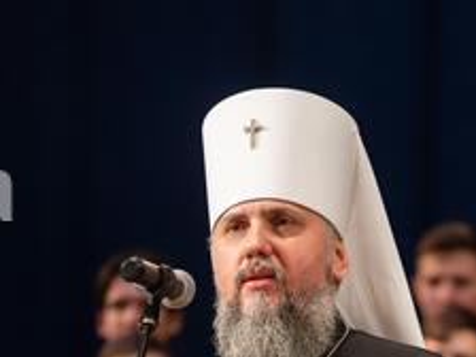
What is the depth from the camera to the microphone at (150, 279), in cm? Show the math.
Opposite edges: (119, 272), (195, 294)
Real size parallel to the image plane ≈ 15.1 cm
Size in the image = √((195 - 119)² + (294 - 272)²) = 79 px
Focal length ≈ 4160 px
Distance from the camera = focal length × real size / size in the image = 4160 × 15.1 / 79 = 795.1 cm
